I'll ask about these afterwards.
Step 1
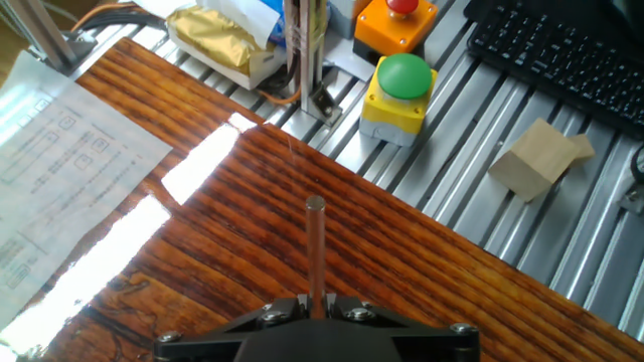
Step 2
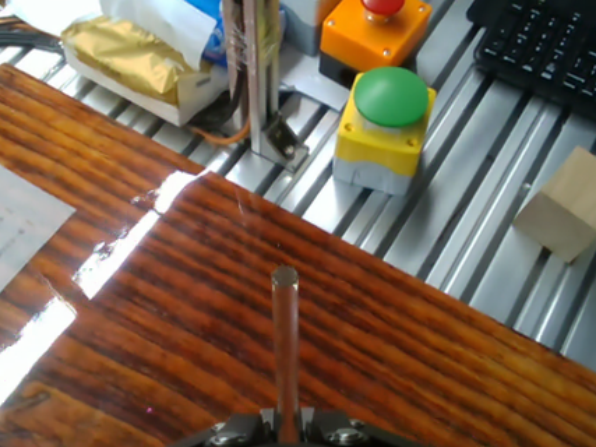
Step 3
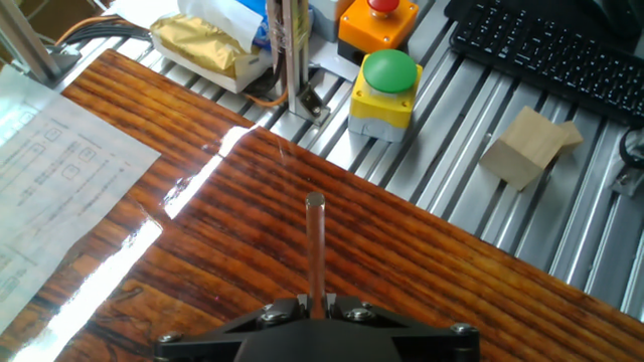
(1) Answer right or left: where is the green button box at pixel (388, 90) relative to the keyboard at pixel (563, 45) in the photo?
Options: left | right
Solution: left
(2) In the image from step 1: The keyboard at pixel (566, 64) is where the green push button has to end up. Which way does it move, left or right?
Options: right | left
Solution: right
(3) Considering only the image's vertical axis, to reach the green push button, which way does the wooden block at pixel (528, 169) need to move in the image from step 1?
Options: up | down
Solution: up
